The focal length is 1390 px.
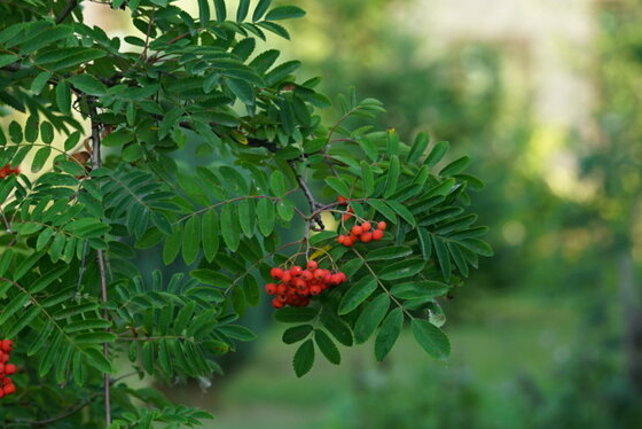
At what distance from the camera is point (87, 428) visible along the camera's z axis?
2.32 m

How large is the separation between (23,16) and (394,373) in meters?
8.09

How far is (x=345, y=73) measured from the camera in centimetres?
1245

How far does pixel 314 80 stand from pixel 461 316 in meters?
11.9

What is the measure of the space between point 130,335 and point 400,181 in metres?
0.44

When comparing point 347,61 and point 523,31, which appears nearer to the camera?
point 347,61

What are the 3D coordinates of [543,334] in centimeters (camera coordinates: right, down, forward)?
(210, 114, 1349)

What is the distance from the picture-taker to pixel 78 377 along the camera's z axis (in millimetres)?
1807

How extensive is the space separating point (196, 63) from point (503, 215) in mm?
11176

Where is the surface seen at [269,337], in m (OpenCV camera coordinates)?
(-0.49, 1.19, 13.41)

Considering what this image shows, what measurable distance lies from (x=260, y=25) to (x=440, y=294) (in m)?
0.60

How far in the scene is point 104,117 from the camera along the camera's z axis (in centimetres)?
199

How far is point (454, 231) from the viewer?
199cm

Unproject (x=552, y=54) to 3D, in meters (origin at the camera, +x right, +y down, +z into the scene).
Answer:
(2.67, -1.86, 16.58)

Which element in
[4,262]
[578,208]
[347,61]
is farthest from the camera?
[347,61]

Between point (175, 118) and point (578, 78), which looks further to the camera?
point (578, 78)

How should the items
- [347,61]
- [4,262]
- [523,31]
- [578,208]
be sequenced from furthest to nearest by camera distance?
1. [523,31]
2. [347,61]
3. [578,208]
4. [4,262]

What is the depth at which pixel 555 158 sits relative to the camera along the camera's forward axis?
16.3 m

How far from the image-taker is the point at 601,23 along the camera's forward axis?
1127 centimetres

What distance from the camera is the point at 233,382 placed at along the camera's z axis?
11757 mm

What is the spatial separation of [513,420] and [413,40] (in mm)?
5758

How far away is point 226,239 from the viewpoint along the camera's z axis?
6.46 ft

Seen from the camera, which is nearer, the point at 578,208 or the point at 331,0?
the point at 578,208
